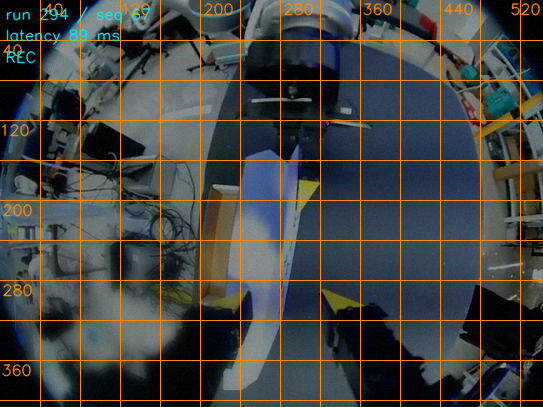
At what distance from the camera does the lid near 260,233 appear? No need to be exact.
5 inches, roughly.
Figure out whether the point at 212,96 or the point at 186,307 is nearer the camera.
It's the point at 186,307.
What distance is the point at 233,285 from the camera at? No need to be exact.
5 inches, roughly.
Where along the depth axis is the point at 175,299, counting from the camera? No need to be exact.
I'd say 42 inches.
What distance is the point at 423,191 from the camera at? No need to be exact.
Roughly 11 inches.
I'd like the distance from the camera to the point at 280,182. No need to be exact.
Maybe 5 inches.
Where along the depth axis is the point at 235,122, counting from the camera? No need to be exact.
Approximately 14 inches.
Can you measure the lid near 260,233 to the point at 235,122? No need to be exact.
That's roughly 12 inches.
